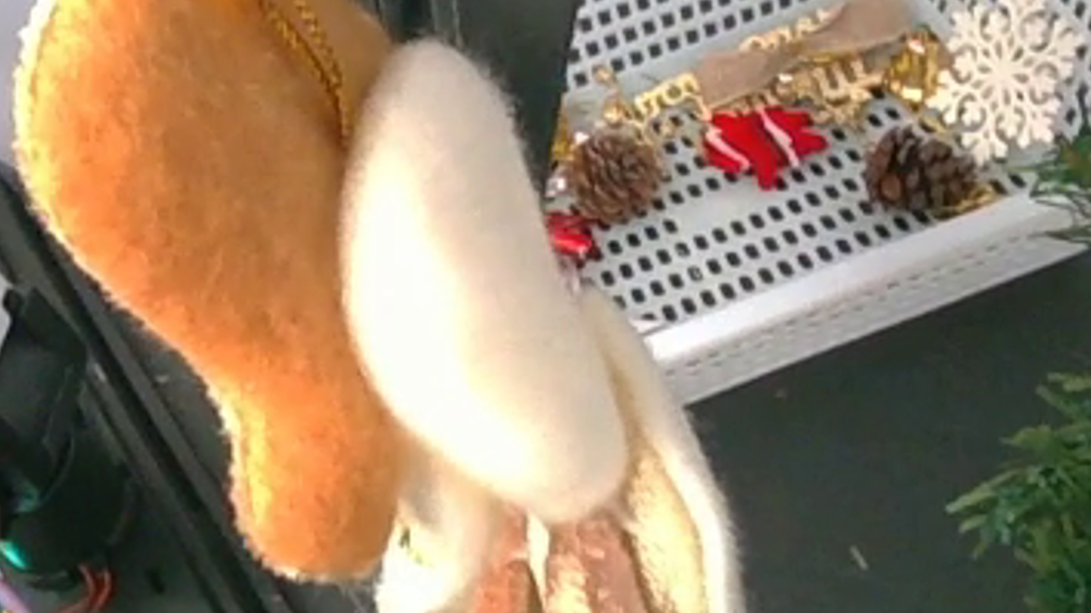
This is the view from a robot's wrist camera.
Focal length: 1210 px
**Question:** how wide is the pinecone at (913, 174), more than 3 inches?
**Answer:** no

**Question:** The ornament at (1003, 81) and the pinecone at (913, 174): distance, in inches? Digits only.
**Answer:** 2.6

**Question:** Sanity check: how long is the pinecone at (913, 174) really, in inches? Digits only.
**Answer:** 2.0

